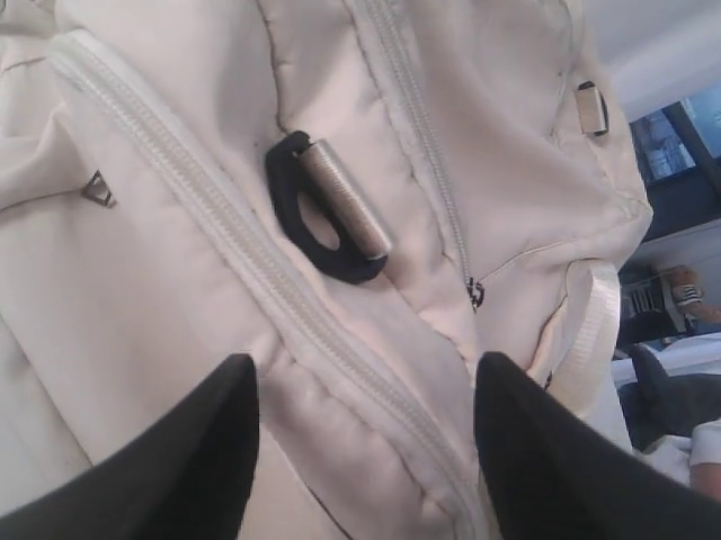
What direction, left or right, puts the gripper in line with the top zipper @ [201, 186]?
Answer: Should be left.
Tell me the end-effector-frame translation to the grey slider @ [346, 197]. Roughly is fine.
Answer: Move the gripper 1 cm to the left, 3 cm up and 6 cm forward.
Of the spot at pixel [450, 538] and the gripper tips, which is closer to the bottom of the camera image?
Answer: The spot at pixel [450, 538] is closer to the bottom edge than the gripper tips.
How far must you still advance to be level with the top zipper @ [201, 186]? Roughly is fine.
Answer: The top zipper @ [201, 186] is 3 cm ahead.
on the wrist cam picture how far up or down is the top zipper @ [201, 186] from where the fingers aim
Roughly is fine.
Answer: Should be 4 cm up.
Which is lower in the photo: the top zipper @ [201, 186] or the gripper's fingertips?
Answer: In the photo, the gripper's fingertips appear lower than the top zipper @ [201, 186].
